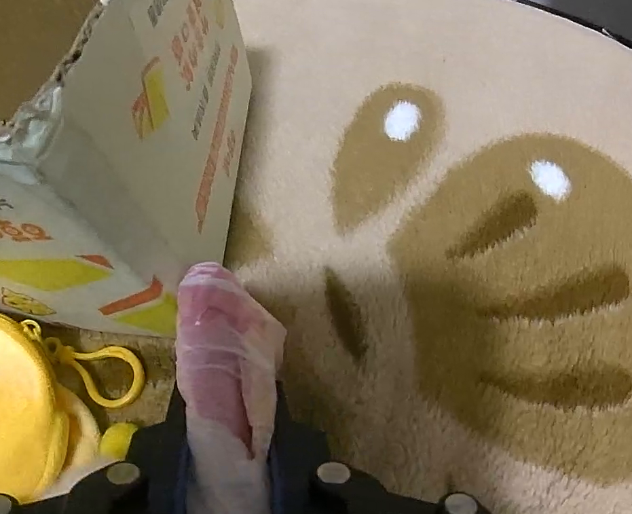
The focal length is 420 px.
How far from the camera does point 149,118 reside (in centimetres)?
8.7

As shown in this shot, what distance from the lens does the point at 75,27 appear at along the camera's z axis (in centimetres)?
16.2

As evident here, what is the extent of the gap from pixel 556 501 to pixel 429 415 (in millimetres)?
59

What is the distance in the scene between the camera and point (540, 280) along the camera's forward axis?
149mm

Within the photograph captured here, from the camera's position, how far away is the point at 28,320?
12.4 cm

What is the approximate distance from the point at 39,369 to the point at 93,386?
2.5 cm

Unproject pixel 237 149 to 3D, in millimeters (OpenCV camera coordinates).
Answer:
(-32, -46, 173)

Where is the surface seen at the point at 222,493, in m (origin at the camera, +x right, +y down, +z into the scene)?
(-0.018, 0.050, 0.077)

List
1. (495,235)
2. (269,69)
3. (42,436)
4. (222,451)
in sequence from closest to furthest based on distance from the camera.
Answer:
1. (222,451)
2. (42,436)
3. (495,235)
4. (269,69)

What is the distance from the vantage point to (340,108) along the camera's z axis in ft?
0.659

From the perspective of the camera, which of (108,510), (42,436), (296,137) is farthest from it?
(296,137)

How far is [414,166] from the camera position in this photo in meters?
0.180

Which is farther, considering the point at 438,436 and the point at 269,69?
the point at 269,69

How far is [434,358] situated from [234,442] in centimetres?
8.0

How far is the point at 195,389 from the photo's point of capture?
91mm

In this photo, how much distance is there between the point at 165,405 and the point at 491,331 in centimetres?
12.0

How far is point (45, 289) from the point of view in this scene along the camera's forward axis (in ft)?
0.334

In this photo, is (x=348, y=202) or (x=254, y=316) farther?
(x=348, y=202)

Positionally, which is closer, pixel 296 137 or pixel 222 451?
pixel 222 451

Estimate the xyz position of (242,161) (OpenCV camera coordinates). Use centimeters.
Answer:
(-3.3, -4.4, 18.6)

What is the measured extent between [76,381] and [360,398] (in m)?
0.107

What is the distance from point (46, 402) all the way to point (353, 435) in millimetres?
102

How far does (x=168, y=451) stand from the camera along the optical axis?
0.080 meters
